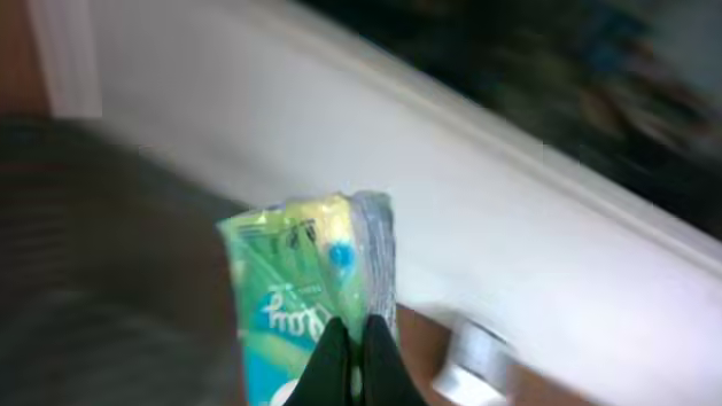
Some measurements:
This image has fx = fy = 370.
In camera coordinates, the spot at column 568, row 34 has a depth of 58.7 cm.
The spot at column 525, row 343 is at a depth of 68.7 cm.
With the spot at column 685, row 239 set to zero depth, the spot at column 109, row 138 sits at 20.8 cm.
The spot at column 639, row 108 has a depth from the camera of 61.6 cm.
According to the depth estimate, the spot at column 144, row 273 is 55.8 cm from the camera.
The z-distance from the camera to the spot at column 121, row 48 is 57.7 cm.
